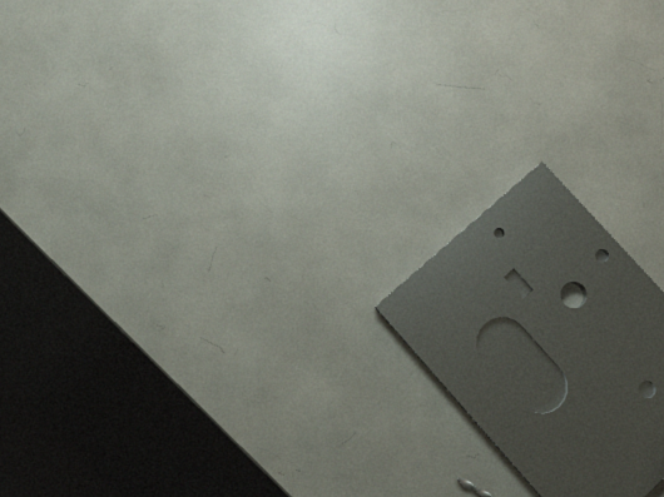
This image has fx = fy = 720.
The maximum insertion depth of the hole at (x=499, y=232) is 0.6 cm.
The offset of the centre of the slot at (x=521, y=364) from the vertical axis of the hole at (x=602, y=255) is 9.5 cm.
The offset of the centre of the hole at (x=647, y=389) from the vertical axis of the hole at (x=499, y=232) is 14.6 cm.
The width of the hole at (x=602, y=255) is 1.0 cm.
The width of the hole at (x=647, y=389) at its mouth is 1.2 cm.
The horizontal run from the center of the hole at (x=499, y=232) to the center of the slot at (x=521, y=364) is 9.2 cm.
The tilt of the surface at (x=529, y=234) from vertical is 90 deg.
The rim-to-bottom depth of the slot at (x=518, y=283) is 0.4 cm.
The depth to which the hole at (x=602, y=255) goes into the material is 0.6 cm.
